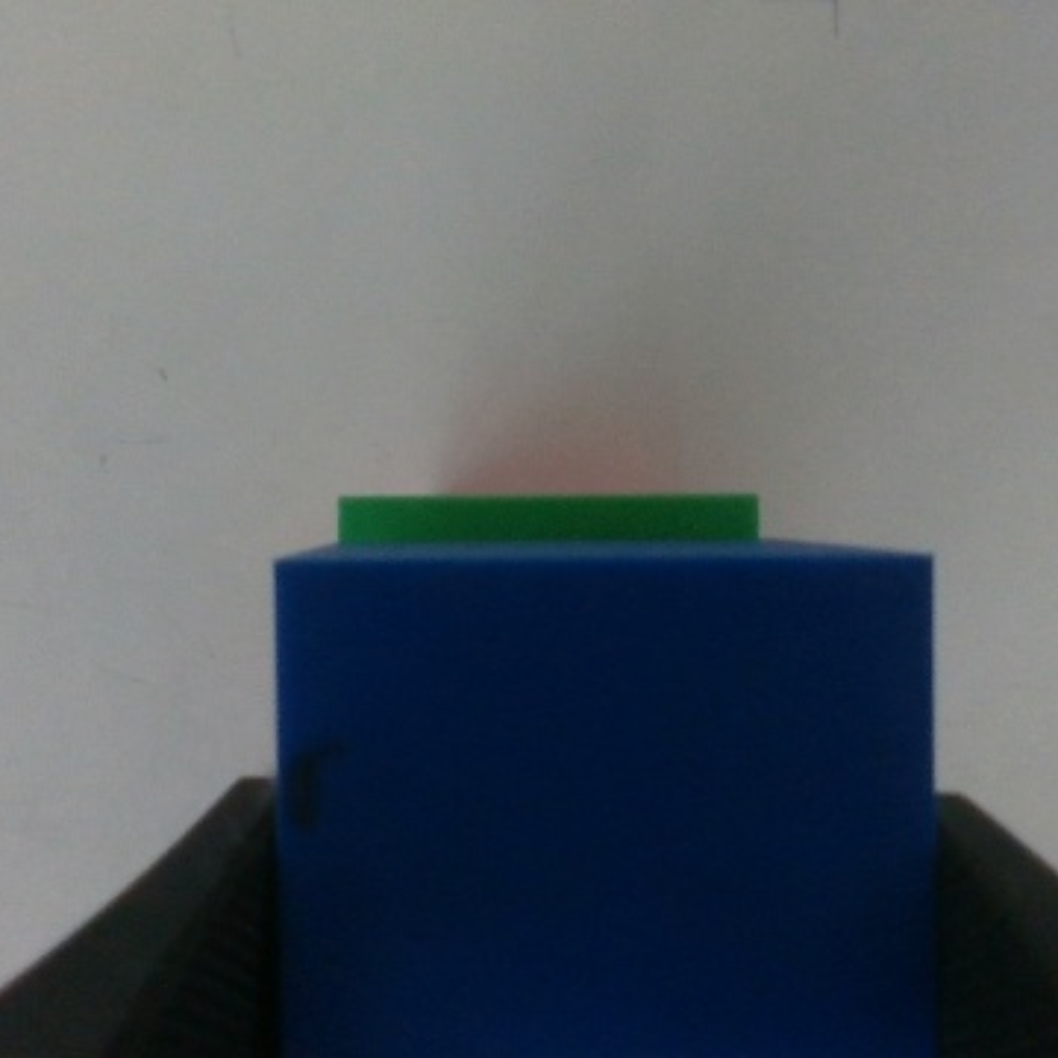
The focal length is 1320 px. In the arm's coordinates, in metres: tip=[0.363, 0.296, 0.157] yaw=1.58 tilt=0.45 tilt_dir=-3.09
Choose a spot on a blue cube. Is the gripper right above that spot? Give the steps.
Blue cube: at (603, 794)
Going straight down, the gripper lands at: (582, 894)
Gap right in the image: about 0.002 m
Gap up in the image: about 0.011 m
Image right, in the arm's axes = (cos(yaw), sin(yaw)) = (cos(1.58), sin(1.58)) = (-0.009, 1.000)
Image up, in the arm's axes = (-sin(yaw), cos(yaw)) = (-1.000, -0.009)
Move = gap right * image right + gap up * image up = 0.002 * (-0.009, 1.000) + 0.011 * (-1.000, -0.009) = (-0.011, 0.002) m
Goal = tip + move = (0.363, 0.296) + (-0.011, 0.002) = (0.352, 0.298) m
Distance to move = sqrt((-0.011)^2 + 0.002^2) = 0.011 m
Lined up (within 0.02 m)? 0.011 < 0.02, so yes
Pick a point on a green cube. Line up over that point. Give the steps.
Green cube: at (545, 518)
Going straight down, the gripper lands at: (582, 894)
Gap right in the image: about -0.004 m
Gap up in the image: about 0.048 m
Image right, in the arm's axes = (cos(yaw), sin(yaw)) = (cos(1.58), sin(1.58)) = (-0.009, 1.000)
Image up, in the arm's axes = (-sin(yaw), cos(yaw)) = (-1.000, -0.009)
Move = gap right * image right + gap up * image up = -0.004 * (-0.009, 1.000) + 0.048 * (-1.000, -0.009) = (-0.048, -0.004) m
Goal = tip + move = (0.363, 0.296) + (-0.048, -0.004) = (0.315, 0.292) m
Distance to move = sqrt((-0.048)^2 + (-0.004)^2) = 0.048 m
Already lined up (within 0.02 m)? 0.048 >= 0.02, so no
